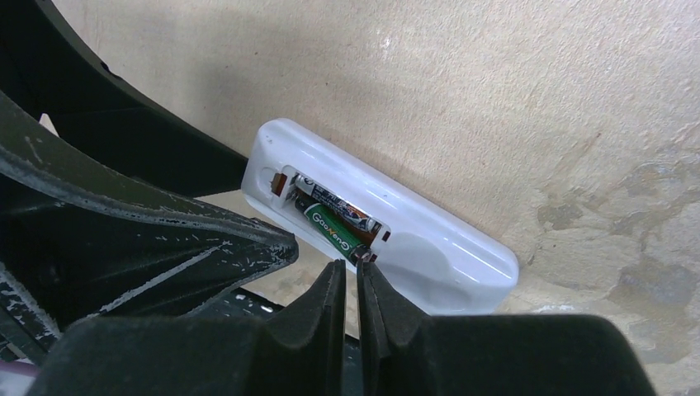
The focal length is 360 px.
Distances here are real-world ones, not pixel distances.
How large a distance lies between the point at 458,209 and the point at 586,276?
0.059m

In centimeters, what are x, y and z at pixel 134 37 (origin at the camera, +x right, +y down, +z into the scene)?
(-12.4, -9.3, 19.9)

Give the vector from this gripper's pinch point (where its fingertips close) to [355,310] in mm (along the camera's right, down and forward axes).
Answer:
(1, 34, 53)

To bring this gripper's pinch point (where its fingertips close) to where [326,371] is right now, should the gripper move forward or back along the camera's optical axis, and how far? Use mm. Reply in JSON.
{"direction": "back", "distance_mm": 66}

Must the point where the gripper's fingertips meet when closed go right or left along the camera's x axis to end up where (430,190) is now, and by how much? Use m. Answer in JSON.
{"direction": "right", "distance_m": 0.035}

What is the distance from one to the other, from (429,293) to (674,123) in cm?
10.7

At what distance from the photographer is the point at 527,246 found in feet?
0.504

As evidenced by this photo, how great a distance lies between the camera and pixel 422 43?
0.144m

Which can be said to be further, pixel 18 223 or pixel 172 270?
pixel 172 270

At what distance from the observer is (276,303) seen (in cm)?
22.2

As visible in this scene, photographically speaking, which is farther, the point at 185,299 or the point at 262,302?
the point at 262,302

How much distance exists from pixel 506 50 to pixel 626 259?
9.5 cm

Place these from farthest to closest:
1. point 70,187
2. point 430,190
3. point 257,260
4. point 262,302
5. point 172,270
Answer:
1. point 262,302
2. point 430,190
3. point 257,260
4. point 172,270
5. point 70,187

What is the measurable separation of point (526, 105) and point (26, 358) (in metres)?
0.178

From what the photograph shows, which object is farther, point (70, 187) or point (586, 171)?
point (586, 171)

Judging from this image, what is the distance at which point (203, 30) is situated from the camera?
181 mm

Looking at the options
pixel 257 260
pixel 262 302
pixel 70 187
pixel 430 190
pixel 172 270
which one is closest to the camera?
pixel 70 187

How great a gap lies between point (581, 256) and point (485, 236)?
39mm

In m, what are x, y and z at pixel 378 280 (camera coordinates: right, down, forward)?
(0.007, 0.025, 0.114)

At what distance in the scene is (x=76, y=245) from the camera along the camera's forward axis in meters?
0.099

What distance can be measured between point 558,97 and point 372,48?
7.6cm

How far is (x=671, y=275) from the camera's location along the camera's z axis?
136 mm

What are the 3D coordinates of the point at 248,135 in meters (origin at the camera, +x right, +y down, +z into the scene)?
(-0.057, -0.036, 0.190)

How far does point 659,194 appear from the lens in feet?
0.426

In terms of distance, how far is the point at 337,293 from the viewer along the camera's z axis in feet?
0.359

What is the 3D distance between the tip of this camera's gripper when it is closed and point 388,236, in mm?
20

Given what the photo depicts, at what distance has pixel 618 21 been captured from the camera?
11.9cm
